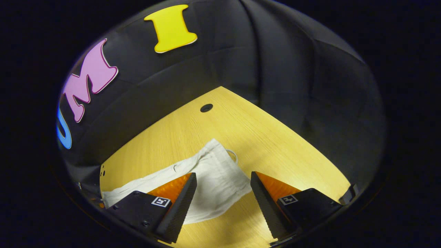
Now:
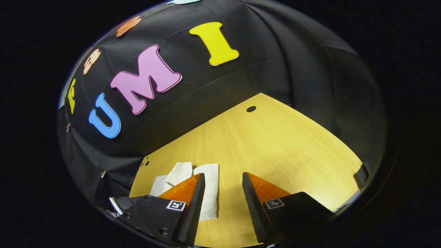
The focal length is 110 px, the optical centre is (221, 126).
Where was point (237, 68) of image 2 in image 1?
[191, 56]
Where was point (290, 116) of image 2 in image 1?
[260, 120]
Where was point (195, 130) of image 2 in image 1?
[141, 136]
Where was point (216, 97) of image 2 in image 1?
[162, 94]
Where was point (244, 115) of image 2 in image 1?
[197, 116]
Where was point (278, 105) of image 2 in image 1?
[242, 104]
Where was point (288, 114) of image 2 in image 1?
[256, 117]
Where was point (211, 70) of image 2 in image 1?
[156, 60]
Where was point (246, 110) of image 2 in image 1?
[200, 109]
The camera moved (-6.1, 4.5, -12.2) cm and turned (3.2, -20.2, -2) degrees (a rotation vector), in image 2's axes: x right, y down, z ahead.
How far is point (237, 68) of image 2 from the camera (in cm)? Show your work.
In image 1: (191, 56)
Lens distortion: too large to triangulate
Estimated depth ~ 49.4 cm
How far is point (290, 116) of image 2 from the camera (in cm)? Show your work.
In image 1: (260, 120)
Lens distortion: too large to triangulate
Estimated depth ~ 34.9 cm
